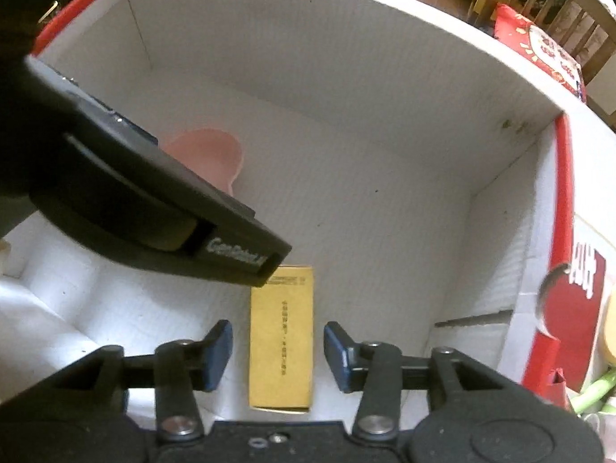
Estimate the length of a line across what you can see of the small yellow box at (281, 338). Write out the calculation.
True size ≈ 2.9 cm
Edges: (249, 338), (314, 339)
Size in pixels = √((314 - 249)² + (339 - 338)²) = 65 px
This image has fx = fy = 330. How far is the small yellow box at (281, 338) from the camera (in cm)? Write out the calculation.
Distance = focal length · true size / size in pixels = 330 · 2.9 / 65 = 14.7 cm
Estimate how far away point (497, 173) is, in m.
0.184
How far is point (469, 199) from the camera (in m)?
0.210
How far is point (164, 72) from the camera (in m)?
0.235
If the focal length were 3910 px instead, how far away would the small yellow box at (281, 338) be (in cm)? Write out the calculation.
Distance = focal length · true size / size in pixels = 3910 · 2.9 / 65 = 174.4 cm
